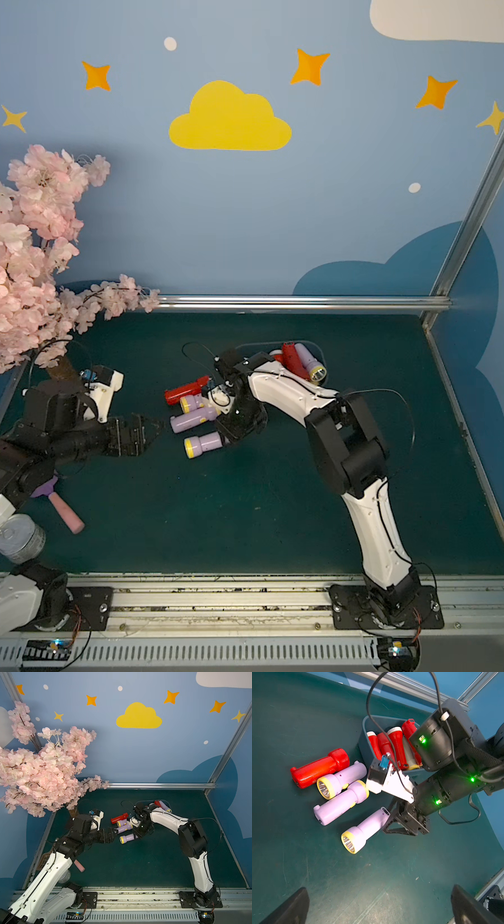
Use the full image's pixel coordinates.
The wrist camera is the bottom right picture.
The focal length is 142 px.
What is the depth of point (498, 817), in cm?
63.7
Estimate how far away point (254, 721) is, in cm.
28.5
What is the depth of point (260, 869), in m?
0.23
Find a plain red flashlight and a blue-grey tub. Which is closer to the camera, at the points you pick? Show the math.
Plain red flashlight: at (320, 767), depth: about 29.4 cm
Blue-grey tub: at (362, 743), depth: about 36.5 cm
Depths: 29.4 < 36.5
Closer: plain red flashlight
